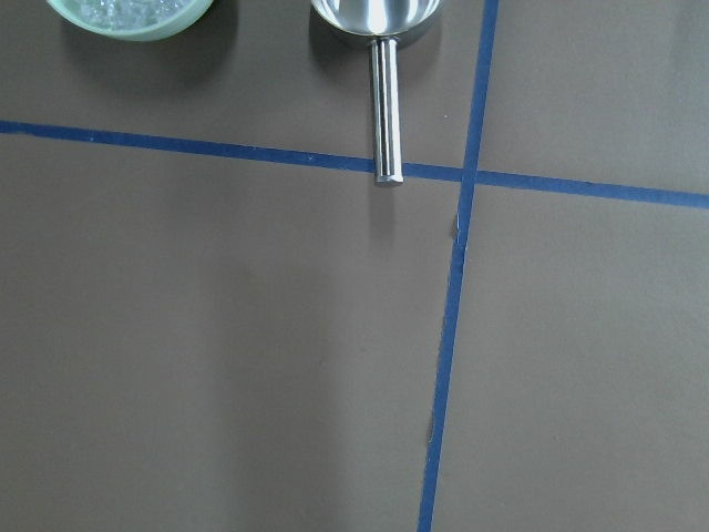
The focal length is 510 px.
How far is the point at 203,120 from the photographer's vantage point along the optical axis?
387 mm

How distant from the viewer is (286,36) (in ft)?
1.252

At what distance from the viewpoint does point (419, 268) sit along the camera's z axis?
38.3 centimetres

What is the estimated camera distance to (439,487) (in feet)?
1.276

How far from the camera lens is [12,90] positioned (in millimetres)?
394

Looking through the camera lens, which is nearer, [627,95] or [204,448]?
[627,95]

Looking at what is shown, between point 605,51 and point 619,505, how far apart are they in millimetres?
336

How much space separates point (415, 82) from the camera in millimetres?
378

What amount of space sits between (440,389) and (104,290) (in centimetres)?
26.9

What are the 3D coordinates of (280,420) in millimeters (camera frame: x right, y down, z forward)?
(-58, 120, 393)

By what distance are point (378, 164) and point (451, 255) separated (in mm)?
97

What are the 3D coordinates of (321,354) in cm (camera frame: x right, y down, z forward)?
(-2.6, 6.8, 39.0)

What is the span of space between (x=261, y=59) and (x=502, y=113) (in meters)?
0.183

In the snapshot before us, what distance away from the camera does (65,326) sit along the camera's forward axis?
0.399 metres

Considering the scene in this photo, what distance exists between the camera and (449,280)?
0.383 meters

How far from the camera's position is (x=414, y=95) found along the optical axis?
37.9 cm

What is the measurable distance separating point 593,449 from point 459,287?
157 mm

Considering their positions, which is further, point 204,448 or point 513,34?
point 204,448

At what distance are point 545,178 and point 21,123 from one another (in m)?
0.401

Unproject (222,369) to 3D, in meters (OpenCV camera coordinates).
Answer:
(-0.103, 0.081, 0.394)
